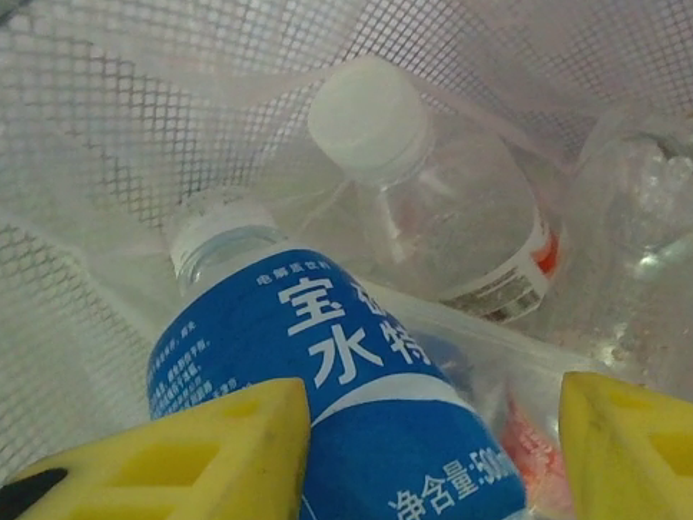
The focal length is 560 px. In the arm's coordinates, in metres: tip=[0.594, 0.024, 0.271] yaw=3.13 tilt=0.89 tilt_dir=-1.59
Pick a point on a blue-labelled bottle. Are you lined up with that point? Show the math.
Blue-labelled bottle: at (321, 400)
Where the gripper would land, going straight down: (434, 403)
Gap right in the picture ≈ -0.019 m
Gap up in the picture ≈ 0.001 m
Picture right, in the arm's axes = (cos(yaw), sin(yaw)) = (cos(3.13), sin(3.13)) = (-1.000, 0.012)
Picture up, in the arm's axes = (-sin(yaw), cos(yaw)) = (-0.012, -1.000)
Move = gap right * picture right + gap up * picture up = -0.019 * (-1.000, 0.012) + 0.001 * (-0.012, -1.000) = (0.019, -0.001) m
Target = tip + move = (0.594, 0.024) + (0.019, -0.001) = (0.613, 0.023) m
Distance to move = sqrt(0.019^2 + (-0.001)^2) = 0.019 m
Lined up (within 0.02 m)? 0.019 < 0.02, so yes
